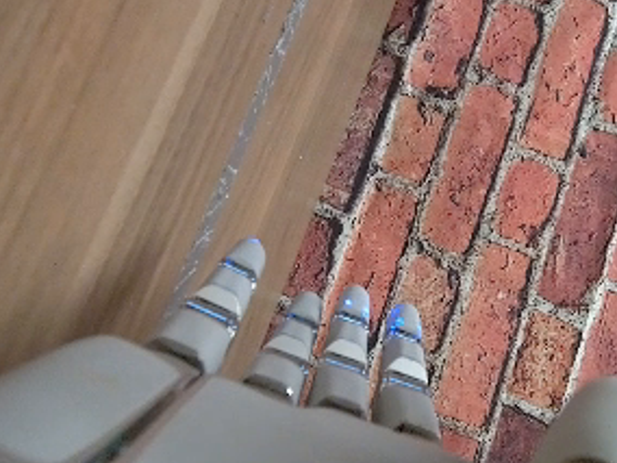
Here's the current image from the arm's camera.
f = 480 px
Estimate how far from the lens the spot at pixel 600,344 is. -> The depth is 0.455m.
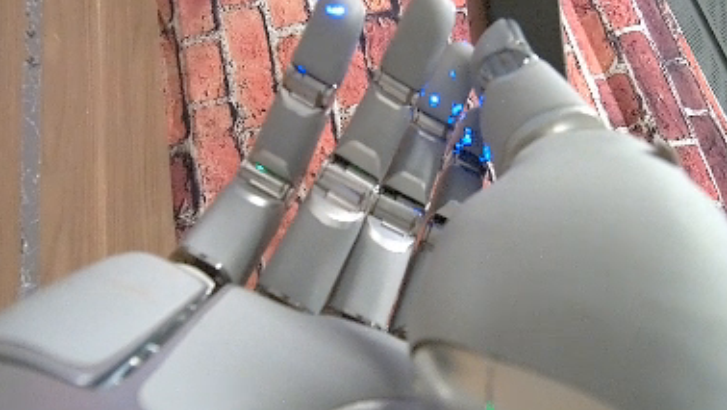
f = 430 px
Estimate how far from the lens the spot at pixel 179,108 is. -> The depth is 0.625m.
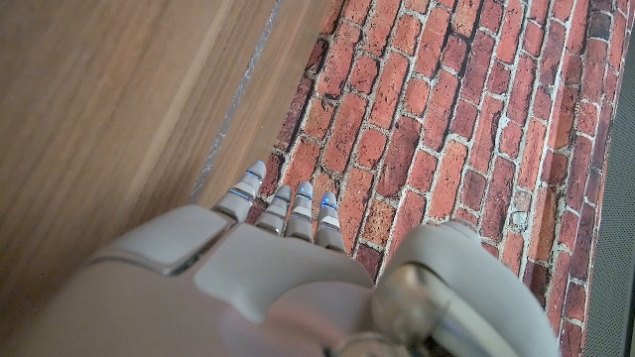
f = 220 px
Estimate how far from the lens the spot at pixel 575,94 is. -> The depth is 0.601m.
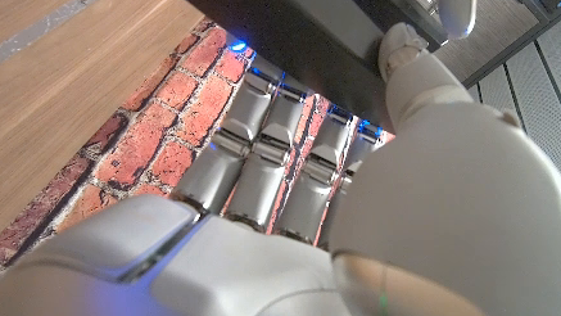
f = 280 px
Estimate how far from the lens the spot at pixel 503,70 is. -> The depth is 1.704m.
